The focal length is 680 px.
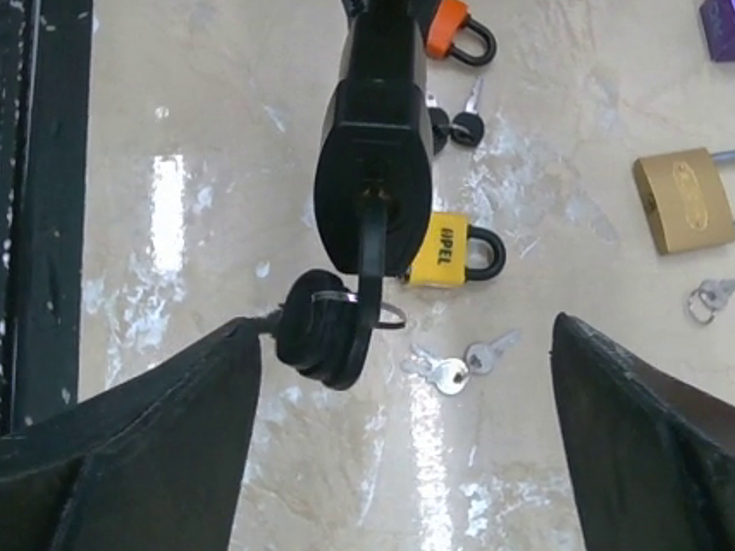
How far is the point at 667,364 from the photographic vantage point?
16.51 inches

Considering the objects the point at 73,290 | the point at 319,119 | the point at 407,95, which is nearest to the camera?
the point at 407,95

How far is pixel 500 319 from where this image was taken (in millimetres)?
421

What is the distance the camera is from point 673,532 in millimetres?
80

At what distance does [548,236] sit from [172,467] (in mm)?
371

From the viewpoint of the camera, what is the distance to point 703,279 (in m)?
0.433

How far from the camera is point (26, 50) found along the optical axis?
44.3 centimetres

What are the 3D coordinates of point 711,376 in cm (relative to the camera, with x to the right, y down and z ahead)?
(21.9, 6.4, 41.9)

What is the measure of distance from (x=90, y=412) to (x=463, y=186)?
0.367 meters

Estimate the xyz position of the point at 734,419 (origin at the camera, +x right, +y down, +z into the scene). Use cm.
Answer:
(4.9, 1.9, 8.8)

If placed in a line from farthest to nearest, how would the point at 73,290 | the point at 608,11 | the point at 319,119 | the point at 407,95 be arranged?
the point at 608,11, the point at 319,119, the point at 73,290, the point at 407,95

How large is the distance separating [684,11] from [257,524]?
455mm

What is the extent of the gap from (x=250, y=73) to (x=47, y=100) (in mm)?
129

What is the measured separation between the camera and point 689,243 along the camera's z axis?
16.62 inches

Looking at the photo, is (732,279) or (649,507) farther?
(732,279)

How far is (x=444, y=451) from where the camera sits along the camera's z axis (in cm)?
40.2

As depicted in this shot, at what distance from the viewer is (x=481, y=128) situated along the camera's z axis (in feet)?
1.452

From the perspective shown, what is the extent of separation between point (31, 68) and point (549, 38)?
34.8 cm

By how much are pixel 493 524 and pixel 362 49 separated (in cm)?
31.0

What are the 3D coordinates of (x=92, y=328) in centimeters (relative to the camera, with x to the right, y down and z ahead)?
(-16.2, 3.1, 41.0)

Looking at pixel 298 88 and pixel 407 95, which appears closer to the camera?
pixel 407 95

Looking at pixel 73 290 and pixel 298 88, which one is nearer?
pixel 73 290

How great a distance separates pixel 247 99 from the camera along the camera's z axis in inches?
17.51
